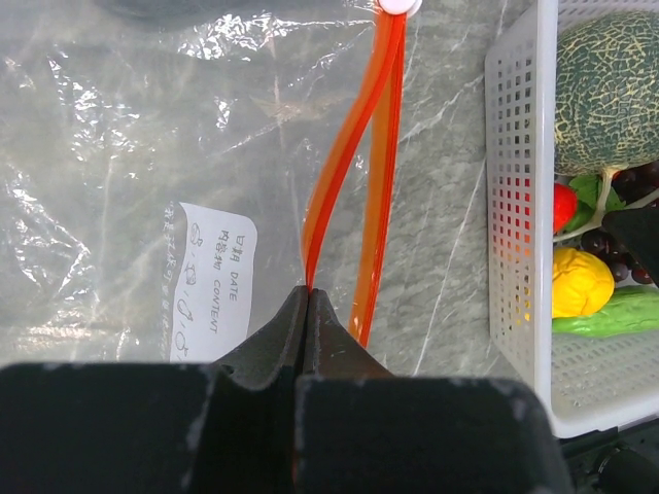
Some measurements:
The point at (176, 204) lies at roughly 11 inches from the camera.
In camera coordinates, the point at (618, 377) has a depth of 14 inches.
From the lens, the point at (236, 62) is about 11 inches away.
Looking through the camera, the point at (397, 214) is about 14 inches away.
The range from the camera to the point at (132, 45) is 10 inches.
The distance between the camera and the point at (653, 384) comes out to 14 inches.
